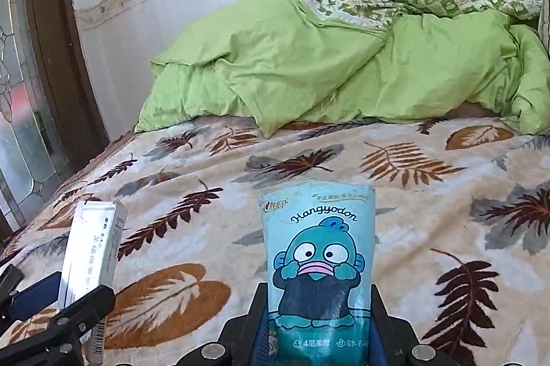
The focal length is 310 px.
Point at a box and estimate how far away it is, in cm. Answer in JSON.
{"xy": [90, 259], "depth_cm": 16.7}
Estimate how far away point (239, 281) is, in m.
0.294
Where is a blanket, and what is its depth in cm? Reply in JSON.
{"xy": [330, 48], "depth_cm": 61.1}
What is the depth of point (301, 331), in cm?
9.5
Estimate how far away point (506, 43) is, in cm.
53.8
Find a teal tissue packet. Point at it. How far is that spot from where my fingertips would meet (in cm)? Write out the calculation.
Where the fingertips would meet: at (317, 295), depth ≈ 12.9 cm
Teal tissue packet: at (318, 227), depth ≈ 11.5 cm
Forward = object depth - fingertip depth = 11.5 - 12.9 = -1.4 cm
Right of the fingertips ≈ 0.0 cm
Down from the fingertips ≈ -3.0 cm
Distance = √(forward² + right² + down²) = √((-1.4)² + 0.0² + (-3.0)²) = 3.3 cm
